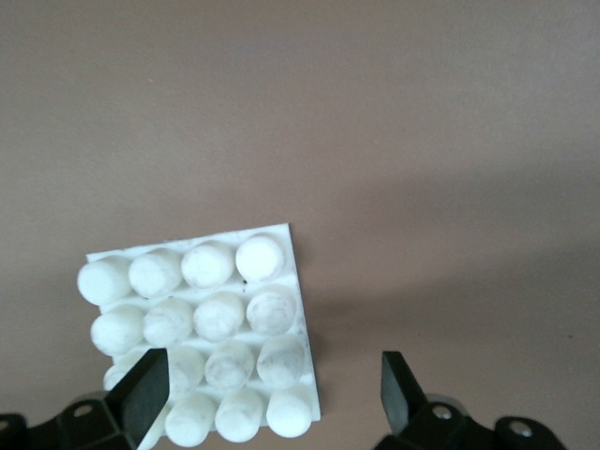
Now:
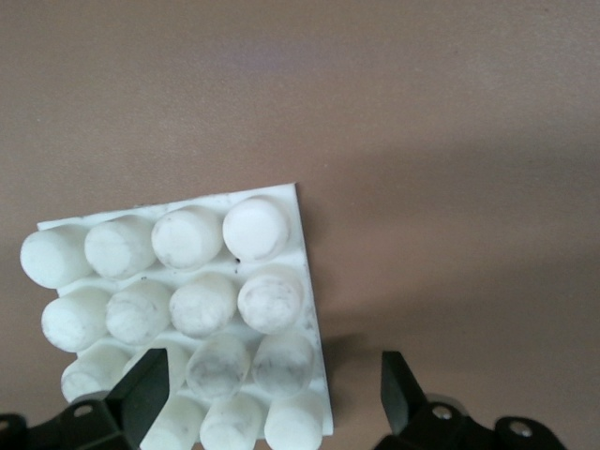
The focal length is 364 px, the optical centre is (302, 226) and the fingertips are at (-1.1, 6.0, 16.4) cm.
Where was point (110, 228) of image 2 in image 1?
[149, 258]
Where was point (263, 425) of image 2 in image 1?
[266, 410]
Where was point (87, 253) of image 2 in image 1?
[131, 278]
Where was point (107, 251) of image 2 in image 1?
[147, 276]
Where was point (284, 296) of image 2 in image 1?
[282, 308]
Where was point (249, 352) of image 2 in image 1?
[254, 353]
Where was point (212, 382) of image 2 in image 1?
[226, 377]
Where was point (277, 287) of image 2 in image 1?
[277, 301]
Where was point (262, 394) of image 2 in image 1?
[264, 385]
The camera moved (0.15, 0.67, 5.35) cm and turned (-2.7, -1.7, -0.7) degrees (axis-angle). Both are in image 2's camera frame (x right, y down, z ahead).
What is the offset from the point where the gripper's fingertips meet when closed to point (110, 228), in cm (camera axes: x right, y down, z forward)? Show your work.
In image 1: (149, 258)
Lens distortion: small
With the camera's turn undone = (149, 258) rotated by (2.7, 1.7, 0.7) degrees = (162, 239)
Shift in x = 162 − 110 = 52 px
Pixels from centre = 162 − 302 = -140 px
Depth = (focal length × move right − pixels from centre × move ahead) / shift = (364 × 0.15 − (-140) × 5.35) / 52 = (54.6 − (-749)) / 52 = 803.6 / 52 = 15.5 cm
Right of the camera = (x − centre x) × depth / focal length = (110 − 302) × 15.5 / 364 = -8.2 cm
Down from the camera = (y − centre y) × depth / focal length = (228 − 226) × 15.5 / 364 = 0.1 cm
Offset = (right, down, depth) − fingertips = (-8.2, 0.1, 15.5) − (-1.1, 6.0, 16.4) = (-7.1, -5.9, -0.9) cm
Would the fingertips close on that exact spot? no
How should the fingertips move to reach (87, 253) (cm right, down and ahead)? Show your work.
In image 1: (131, 278)
Lens distortion: small
With the camera's turn undone = (131, 278) rotated by (2.7, 1.7, 0.7) degrees = (144, 258)
Shift in x = 144 − 87 = 57 px
Pixels from centre = 144 − 302 = -158 px
Depth = (focal length × move right − pixels from centre × move ahead) / shift = (364 × 0.15 − (-158) × 5.35) / 57 = (54.6 − (-845.3)) / 57 = 899.9 / 57 = 15.8 cm
Right of the camera = (x − centre x) × depth / focal length = (87 − 302) × 15.8 / 364 = -9.3 cm
Down from the camera = (y − centre y) × depth / focal length = (253 − 226) × 15.8 / 364 = 1.2 cm
Offset = (right, down, depth) − fingertips = (-9.3, 1.2, 15.8) − (-1.1, 6.0, 16.4) = (-8.2, -4.8, -0.6) cm
Would the fingertips close on that exact spot? no
